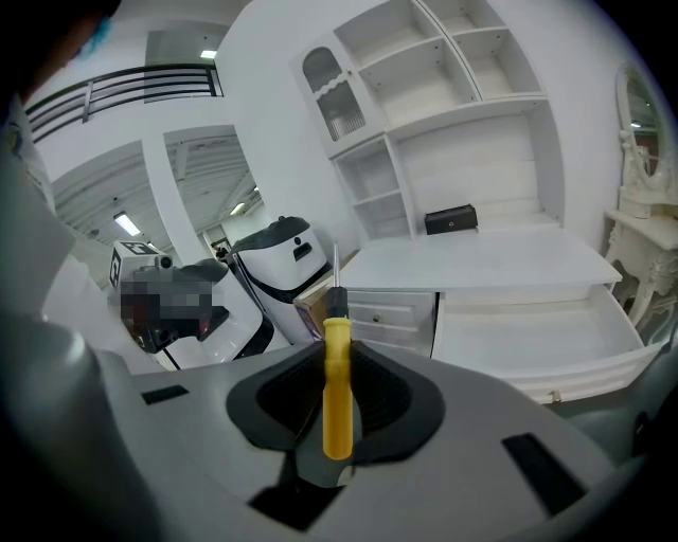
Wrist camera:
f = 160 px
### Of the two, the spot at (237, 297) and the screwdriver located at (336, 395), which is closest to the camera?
the screwdriver located at (336, 395)

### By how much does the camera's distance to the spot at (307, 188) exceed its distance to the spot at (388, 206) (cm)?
25.2 cm

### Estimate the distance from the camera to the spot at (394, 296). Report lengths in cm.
45.6 cm

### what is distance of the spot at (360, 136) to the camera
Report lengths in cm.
54.3 cm

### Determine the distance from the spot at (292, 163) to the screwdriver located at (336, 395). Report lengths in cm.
135.6 cm

